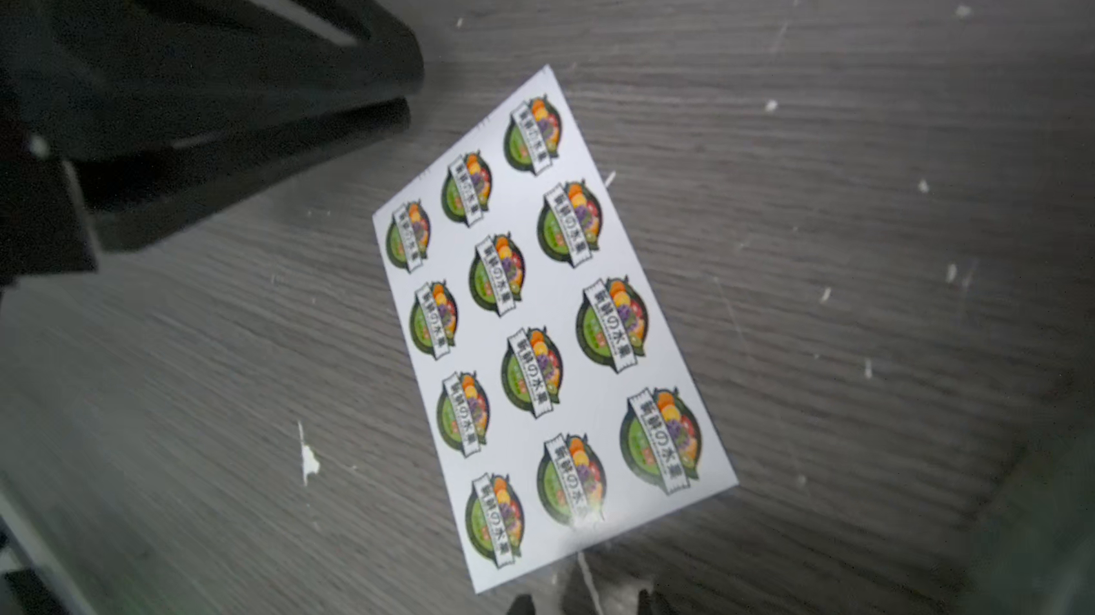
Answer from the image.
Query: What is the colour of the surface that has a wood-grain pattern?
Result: Greyish brown
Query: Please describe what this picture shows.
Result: The picture shows a white sheet bearing rows of identical fruit-themed emblems, lying on a scuffed wood-grain surface with dark objects at the upper left.
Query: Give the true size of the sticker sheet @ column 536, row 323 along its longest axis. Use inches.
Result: 4.5 inches.
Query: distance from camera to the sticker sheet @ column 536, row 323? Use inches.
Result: 4.5 inches.
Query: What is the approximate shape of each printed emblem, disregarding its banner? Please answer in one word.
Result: Round
